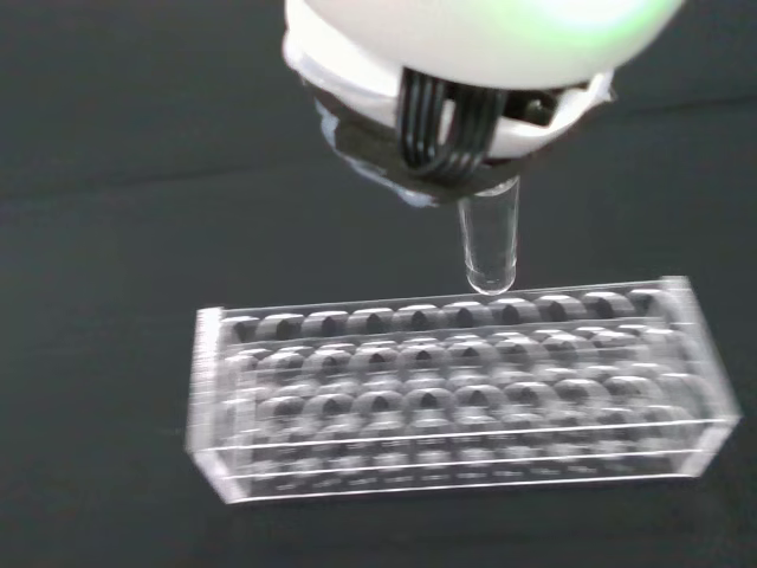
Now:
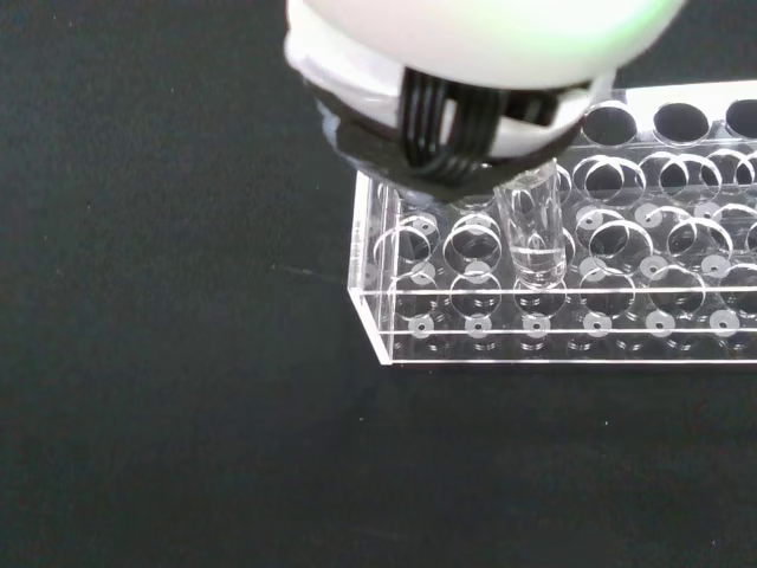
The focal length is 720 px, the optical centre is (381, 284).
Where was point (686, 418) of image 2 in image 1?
[455, 528]
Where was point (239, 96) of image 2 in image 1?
[129, 293]
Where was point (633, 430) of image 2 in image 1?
[418, 540]
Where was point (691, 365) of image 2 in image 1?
[458, 488]
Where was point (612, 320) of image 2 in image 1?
[401, 458]
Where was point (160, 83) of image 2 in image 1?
[64, 284]
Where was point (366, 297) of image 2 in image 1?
[216, 452]
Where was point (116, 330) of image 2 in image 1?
[20, 489]
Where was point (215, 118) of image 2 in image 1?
[109, 312]
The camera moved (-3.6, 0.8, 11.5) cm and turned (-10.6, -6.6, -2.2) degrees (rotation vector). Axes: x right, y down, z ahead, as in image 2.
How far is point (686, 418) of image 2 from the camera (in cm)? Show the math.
Match in image 1: (455, 528)
Lens distortion: small
Corrected for the turn = (455, 528) rotated by (10.6, 6.6, 2.2) degrees = (528, 394)
Parallax in x = 528 - 686 = -158 px
Pixels from centre = 528 - 381 = 147 px
Depth = (focal length * move right - pixels from centre * move ahead) / parallax = (720 * (-3.6) - 147 * 11.5) / (-158) = (-2592 - 1690.5) / (-158) = -4282.5 / (-158) = 27.1 cm
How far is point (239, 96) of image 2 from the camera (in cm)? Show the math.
Match in image 1: (129, 293)
Lens distortion: small
Corrected for the turn = (129, 293) rotated by (10.6, 6.6, 2.2) degrees = (218, 152)
Parallax in y = 152 - 96 = 56 px
Pixels from centre = 152 - 284 = -132 px
Depth = (focal length * move down - pixels from centre * move ahead) / parallax = (720 * 0.8 - (-132) * 11.5) / 56 = (576 - (-1518)) / 56 = 2094 / 56 = 37.4 cm
